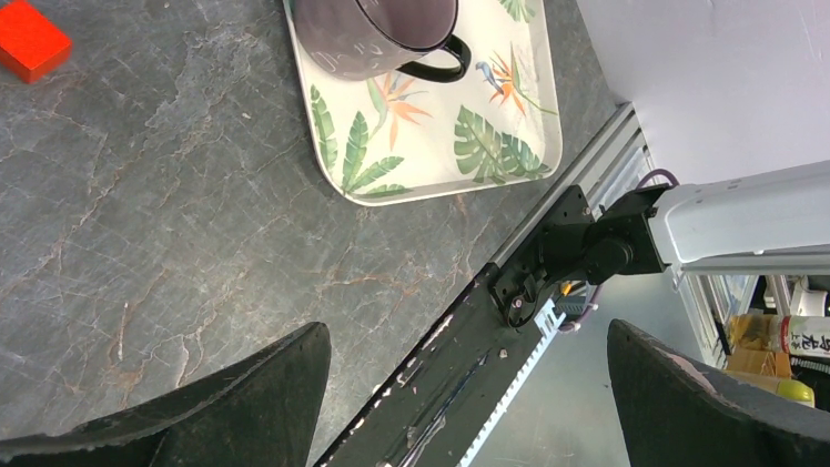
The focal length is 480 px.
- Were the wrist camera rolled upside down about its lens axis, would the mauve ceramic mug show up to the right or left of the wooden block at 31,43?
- Left
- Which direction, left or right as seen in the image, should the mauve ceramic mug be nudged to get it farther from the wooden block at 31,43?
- Right
